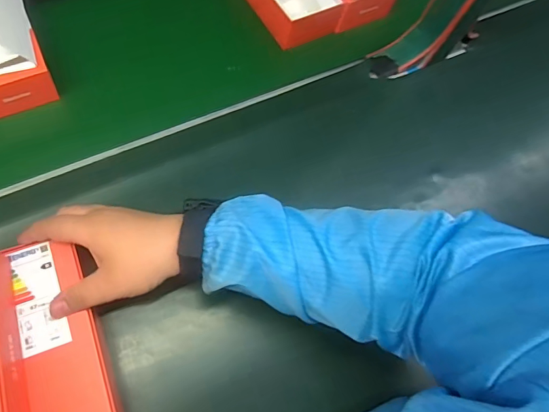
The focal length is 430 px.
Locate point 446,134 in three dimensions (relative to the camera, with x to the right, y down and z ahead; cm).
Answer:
(21.6, -9.4, 58.8)

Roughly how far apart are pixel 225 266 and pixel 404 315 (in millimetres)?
140

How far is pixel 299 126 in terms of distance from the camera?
0.553m

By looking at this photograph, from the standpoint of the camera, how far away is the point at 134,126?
577 millimetres

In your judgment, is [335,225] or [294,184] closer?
[335,225]

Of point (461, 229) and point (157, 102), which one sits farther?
point (157, 102)

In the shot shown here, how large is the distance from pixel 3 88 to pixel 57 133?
0.319 feet

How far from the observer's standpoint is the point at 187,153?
1.640 feet

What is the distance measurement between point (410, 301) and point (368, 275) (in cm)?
3.4

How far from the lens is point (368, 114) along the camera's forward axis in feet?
1.912

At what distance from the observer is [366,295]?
1.145ft

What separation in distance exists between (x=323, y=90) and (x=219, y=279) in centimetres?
32.2

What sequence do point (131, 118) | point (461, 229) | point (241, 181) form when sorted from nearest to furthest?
point (461, 229) → point (241, 181) → point (131, 118)

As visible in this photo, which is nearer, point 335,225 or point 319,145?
point 335,225

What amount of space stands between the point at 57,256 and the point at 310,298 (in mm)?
235

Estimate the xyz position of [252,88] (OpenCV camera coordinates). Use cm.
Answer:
(-3.3, -16.7, 60.0)

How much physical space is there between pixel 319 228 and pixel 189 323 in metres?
0.179

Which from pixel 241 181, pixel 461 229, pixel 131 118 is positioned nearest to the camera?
pixel 461 229

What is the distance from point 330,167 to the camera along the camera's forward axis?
1.830 ft

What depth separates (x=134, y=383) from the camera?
1.370ft

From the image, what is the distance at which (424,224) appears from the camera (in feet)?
1.168

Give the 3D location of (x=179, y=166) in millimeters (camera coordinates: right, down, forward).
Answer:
(-115, -47, 500)

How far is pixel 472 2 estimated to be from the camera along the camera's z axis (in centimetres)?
51.2
